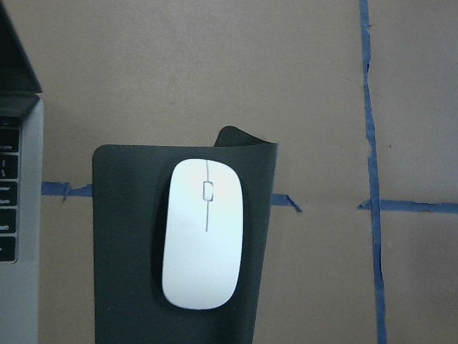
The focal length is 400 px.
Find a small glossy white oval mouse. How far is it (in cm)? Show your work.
Location: (202, 255)
Edge pixels: (197, 308), (210, 160)
Size in pixels = √((210 − 197)² + (308 − 160)²) = 149 px
True size ≈ 11.0 cm
Depth = focal length × true size ÷ size in pixels = 400 × 11.0 ÷ 149 = 29.5 cm
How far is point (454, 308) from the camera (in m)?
0.38
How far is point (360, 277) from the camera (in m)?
0.35
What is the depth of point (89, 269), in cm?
28.9
